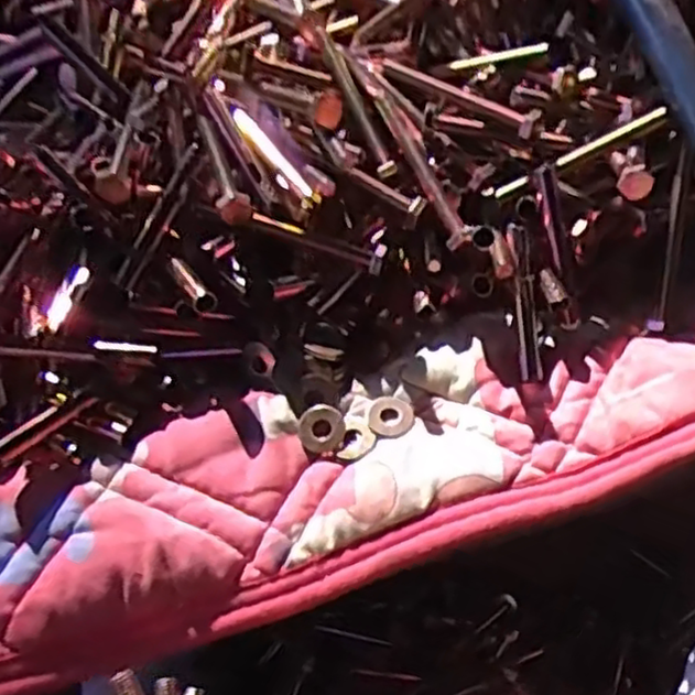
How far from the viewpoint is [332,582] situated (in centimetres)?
37.3

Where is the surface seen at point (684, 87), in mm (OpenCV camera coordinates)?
(174, -132, 406)

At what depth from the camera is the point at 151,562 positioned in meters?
0.38

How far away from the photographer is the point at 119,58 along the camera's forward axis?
1.736 feet

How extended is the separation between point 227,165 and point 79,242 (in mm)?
88

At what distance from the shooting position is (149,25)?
0.60m

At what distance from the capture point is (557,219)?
422mm

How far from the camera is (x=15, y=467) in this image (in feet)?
1.36

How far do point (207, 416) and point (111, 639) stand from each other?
118 millimetres

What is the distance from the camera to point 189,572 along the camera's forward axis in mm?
380

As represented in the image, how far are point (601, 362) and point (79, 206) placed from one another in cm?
28.7

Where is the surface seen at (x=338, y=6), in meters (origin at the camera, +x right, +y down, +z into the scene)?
(-0.002, -0.221, 0.561)

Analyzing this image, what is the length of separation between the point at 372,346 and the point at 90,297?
0.493 feet

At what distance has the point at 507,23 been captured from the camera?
490 millimetres

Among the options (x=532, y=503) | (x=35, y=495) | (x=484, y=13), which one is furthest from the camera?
(x=484, y=13)

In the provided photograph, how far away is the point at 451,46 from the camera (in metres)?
0.50

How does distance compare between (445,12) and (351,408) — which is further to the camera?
(445,12)

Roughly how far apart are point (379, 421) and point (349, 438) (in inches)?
0.72

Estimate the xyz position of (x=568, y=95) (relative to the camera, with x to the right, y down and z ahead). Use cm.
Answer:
(12.7, -14.1, 45.8)

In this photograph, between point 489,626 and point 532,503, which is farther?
point 489,626

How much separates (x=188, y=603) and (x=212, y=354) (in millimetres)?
138

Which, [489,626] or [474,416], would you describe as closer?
[474,416]

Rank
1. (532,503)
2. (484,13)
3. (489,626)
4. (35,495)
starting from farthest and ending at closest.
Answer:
(489,626) → (484,13) → (35,495) → (532,503)
